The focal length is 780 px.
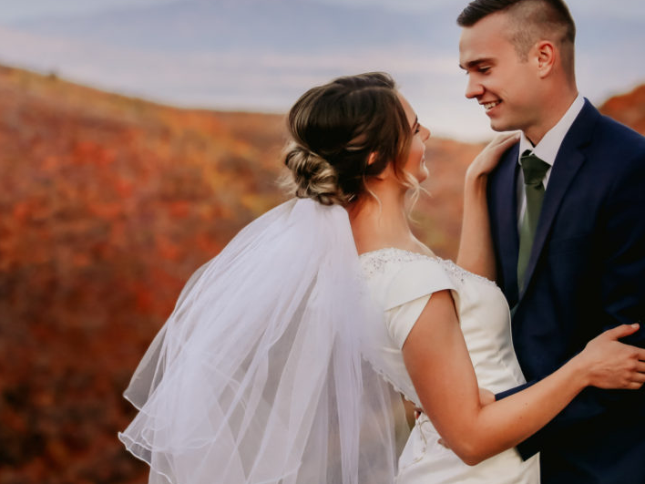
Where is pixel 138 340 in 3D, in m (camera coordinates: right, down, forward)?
(-2.10, 1.13, 9.19)

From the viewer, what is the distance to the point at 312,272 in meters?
2.30

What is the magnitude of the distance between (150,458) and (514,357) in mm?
1126

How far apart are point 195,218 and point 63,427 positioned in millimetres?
3214

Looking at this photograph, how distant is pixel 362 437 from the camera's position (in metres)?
2.36

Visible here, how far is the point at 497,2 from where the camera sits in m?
2.43

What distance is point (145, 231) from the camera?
32.9ft

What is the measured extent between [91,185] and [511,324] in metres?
8.70

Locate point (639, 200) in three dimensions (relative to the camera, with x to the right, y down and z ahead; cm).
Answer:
(88, -11, 213)

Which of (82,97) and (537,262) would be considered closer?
(537,262)

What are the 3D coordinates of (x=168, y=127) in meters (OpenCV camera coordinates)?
(-2.29, -1.72, 11.86)

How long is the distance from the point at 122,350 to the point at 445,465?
287 inches

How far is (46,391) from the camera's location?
28.1 ft

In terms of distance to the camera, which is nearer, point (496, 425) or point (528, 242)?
point (496, 425)

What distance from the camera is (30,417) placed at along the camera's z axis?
8343mm

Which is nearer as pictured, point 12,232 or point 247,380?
point 247,380

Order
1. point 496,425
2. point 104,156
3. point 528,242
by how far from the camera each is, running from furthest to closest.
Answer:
point 104,156 → point 528,242 → point 496,425

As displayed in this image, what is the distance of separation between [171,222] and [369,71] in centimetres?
812

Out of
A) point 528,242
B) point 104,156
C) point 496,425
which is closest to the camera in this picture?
point 496,425

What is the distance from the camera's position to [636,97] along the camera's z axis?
10534 millimetres

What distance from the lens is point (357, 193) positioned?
234 cm

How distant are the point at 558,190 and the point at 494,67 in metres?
0.45

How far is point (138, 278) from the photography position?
9576mm
